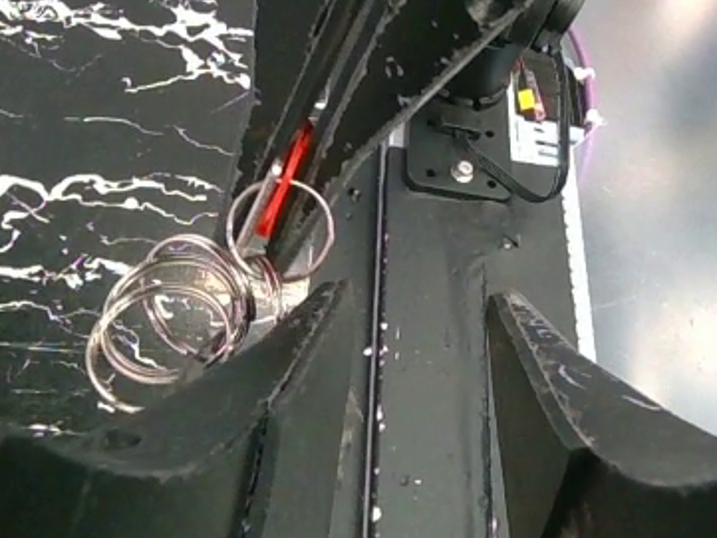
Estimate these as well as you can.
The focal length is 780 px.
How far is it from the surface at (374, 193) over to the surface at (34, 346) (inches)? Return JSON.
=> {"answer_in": 8.2}
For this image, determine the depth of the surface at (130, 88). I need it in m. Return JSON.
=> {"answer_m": 0.474}
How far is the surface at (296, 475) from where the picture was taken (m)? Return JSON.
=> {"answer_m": 0.101}
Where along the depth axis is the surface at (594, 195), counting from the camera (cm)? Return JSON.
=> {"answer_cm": 50.9}
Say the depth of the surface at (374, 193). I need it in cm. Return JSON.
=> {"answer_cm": 48.3}
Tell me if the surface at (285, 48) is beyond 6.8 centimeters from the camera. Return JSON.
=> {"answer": true}
